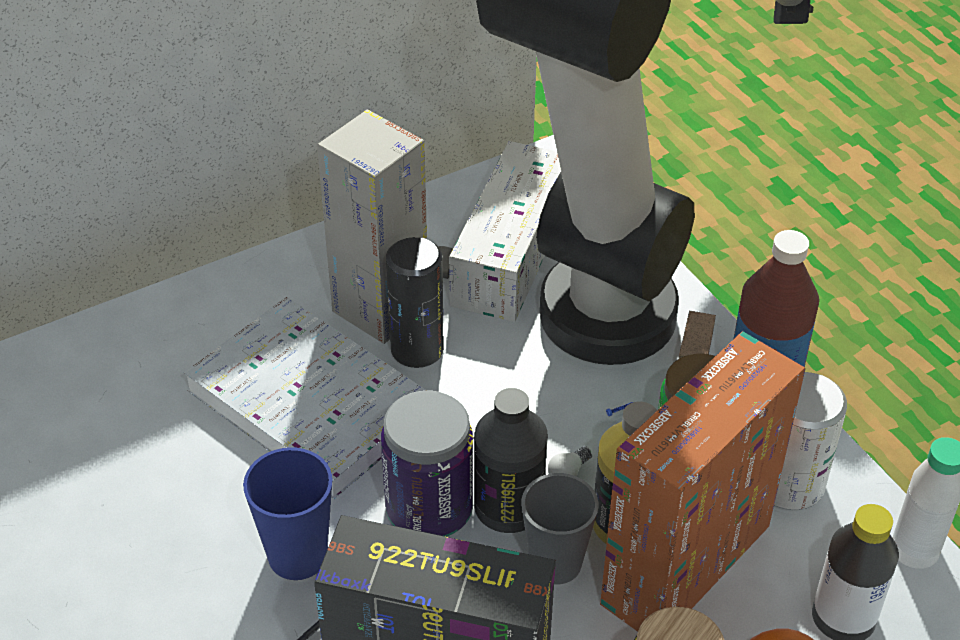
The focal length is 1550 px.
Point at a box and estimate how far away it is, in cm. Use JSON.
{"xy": [699, 481], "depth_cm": 117.7}
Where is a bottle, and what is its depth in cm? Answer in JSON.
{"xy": [507, 459], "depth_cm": 131.8}
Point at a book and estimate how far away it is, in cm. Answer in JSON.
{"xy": [302, 389], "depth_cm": 147.3}
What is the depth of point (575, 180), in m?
1.364
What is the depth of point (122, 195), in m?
1.601
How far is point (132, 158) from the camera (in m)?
1.577
